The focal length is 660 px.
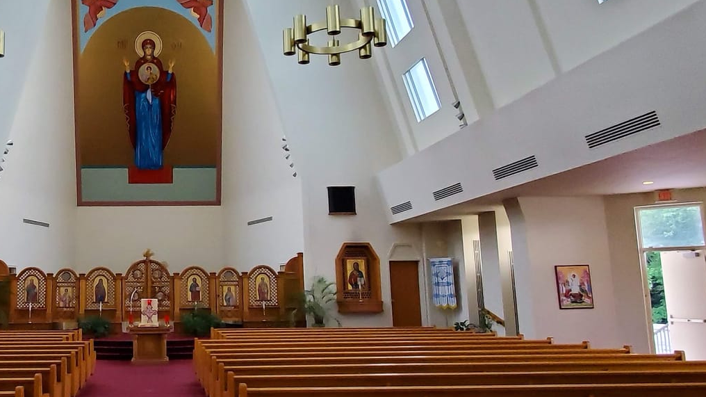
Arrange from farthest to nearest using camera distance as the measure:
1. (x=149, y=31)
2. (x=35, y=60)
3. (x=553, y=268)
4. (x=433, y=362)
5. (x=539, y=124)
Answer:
(x=149, y=31)
(x=35, y=60)
(x=553, y=268)
(x=539, y=124)
(x=433, y=362)

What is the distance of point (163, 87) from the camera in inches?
697

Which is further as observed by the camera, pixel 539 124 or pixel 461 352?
pixel 539 124

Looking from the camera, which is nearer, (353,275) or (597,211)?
(597,211)

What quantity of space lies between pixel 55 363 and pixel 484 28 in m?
7.28

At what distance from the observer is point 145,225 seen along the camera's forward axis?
18224mm

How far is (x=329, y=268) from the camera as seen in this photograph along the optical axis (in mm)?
14370

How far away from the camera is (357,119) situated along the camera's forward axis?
48.7ft

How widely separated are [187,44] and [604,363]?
14.1 meters

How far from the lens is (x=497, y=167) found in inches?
414

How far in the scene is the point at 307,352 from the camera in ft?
22.0

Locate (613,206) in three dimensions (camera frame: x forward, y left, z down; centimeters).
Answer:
(1247, -399, 13)

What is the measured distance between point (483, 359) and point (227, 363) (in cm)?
221

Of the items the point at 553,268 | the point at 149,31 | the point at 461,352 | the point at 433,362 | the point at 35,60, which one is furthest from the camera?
the point at 149,31

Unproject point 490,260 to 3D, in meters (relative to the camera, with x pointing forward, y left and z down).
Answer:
(14.02, -2.41, 1.19)

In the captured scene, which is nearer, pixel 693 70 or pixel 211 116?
pixel 693 70

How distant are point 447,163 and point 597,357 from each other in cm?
543

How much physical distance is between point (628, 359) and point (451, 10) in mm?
5553

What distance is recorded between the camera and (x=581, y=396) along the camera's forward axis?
4482 millimetres

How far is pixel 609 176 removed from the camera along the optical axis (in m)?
10.00

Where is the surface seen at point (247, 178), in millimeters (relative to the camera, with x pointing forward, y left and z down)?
(17557, 2881, -543)

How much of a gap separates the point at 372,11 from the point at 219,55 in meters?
9.44

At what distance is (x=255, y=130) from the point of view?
16811 mm
